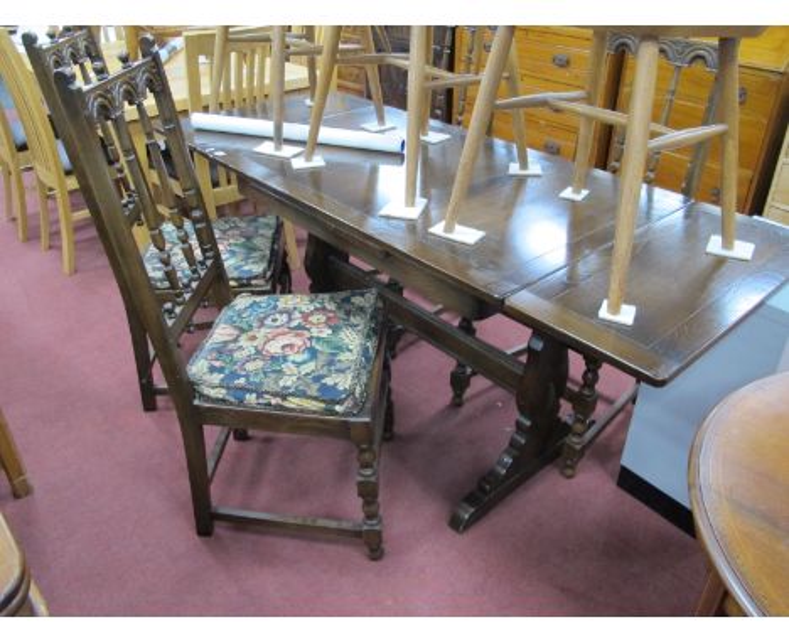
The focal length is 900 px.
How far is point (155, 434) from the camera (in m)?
2.15
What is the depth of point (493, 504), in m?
1.92
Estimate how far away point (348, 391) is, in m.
1.63
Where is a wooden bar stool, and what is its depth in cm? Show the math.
Position in the image: (634, 140)
Endpoints: (456, 181), (735, 117)
Size in pixels = √((735 - 456)² + (181 - 117)²) = 286 px
Actual size ≈ 44.2 cm
Distance from the camera = focal length · actual size / size in pixels = 900 · 44.2 / 286 = 139.1 cm
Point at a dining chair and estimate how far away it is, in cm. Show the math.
Position in the image: (246, 331)
Endpoints: (64, 73), (378, 553)
Size in pixels = √((378 - 64)² + (553 - 73)²) = 574 px
Actual size ≈ 106.7 cm
Distance from the camera = focal length · actual size / size in pixels = 900 · 106.7 / 574 = 167.3 cm
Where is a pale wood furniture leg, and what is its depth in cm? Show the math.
Position in the image: (631, 171)
Endpoints: (614, 316), (651, 36)
Size in pixels = √((651 - 614)² + (316 - 36)²) = 282 px
Actual size ≈ 42.4 cm
Distance from the camera = focal length · actual size / size in pixels = 900 · 42.4 / 282 = 135.3 cm
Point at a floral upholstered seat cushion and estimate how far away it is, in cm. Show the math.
Position in the image: (290, 353)
Endpoints: (187, 366), (376, 339)
Size in pixels = √((376 - 187)² + (366 - 339)²) = 191 px
Actual size ≈ 36.5 cm
Distance from the camera = focal length · actual size / size in pixels = 900 · 36.5 / 191 = 172.0 cm
